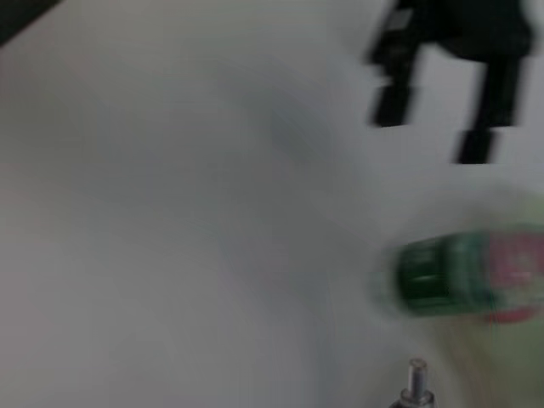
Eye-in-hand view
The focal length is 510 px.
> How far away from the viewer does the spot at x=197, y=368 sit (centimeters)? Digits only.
32.8
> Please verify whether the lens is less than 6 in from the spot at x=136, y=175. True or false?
false
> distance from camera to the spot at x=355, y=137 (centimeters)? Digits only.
44.5
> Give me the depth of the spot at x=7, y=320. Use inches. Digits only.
10.9
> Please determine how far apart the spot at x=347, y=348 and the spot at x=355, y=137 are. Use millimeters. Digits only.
177
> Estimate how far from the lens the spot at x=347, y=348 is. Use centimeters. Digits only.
39.7
